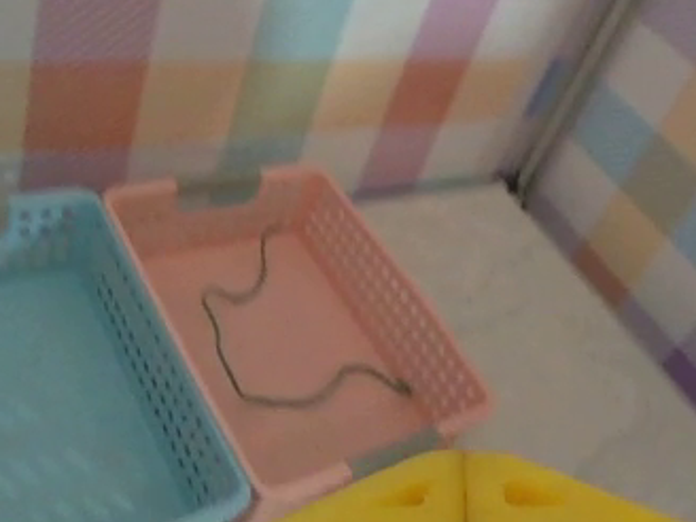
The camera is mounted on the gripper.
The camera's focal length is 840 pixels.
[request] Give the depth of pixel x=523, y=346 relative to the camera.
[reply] 82.6 centimeters.
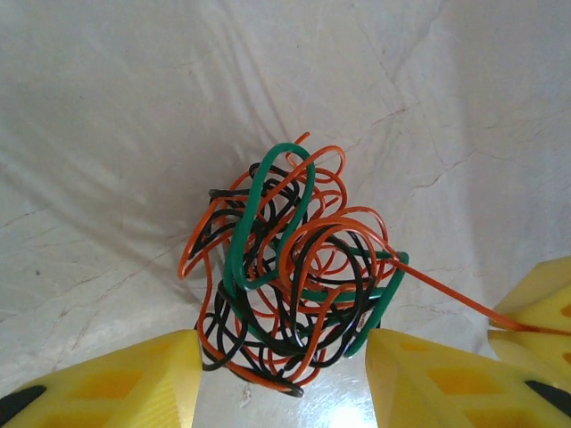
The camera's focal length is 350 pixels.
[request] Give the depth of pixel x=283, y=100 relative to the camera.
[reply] 13.8 centimeters.
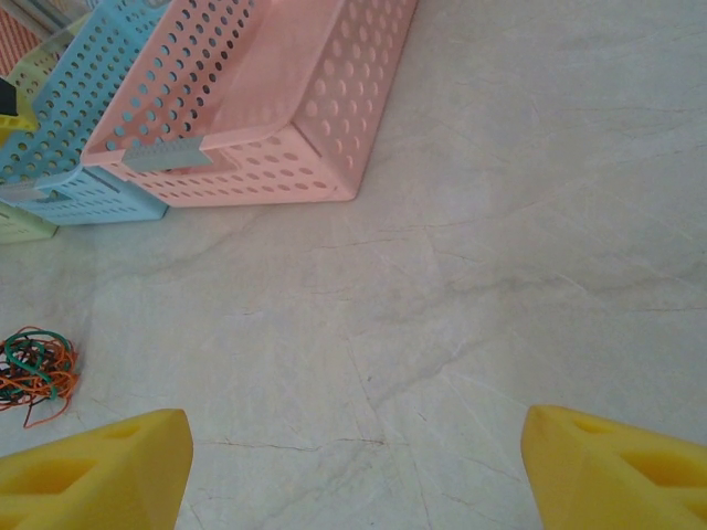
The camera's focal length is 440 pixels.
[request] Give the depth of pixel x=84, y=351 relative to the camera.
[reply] 36.3 centimeters.
